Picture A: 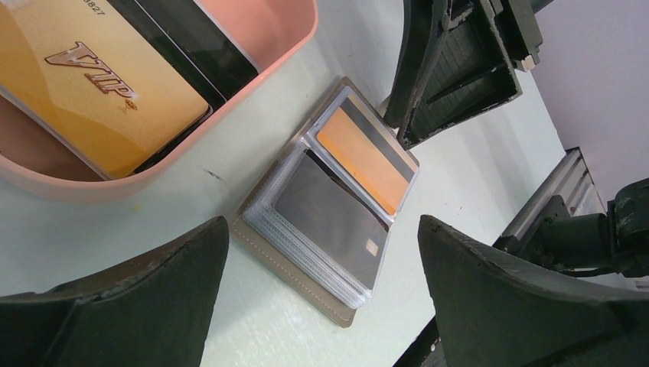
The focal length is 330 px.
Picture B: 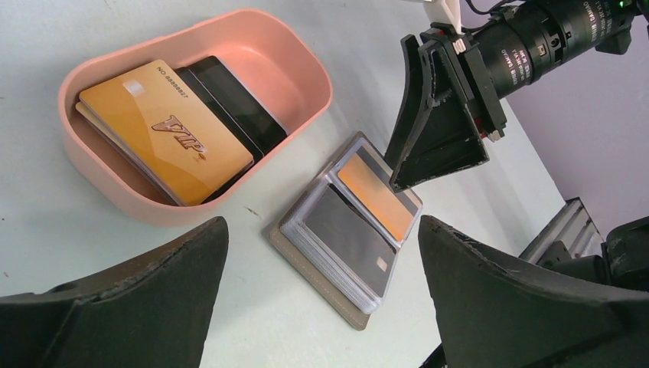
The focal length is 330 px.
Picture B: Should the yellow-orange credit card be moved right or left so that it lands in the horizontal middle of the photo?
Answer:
Right.
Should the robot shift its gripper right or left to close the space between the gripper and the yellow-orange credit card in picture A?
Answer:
Left.
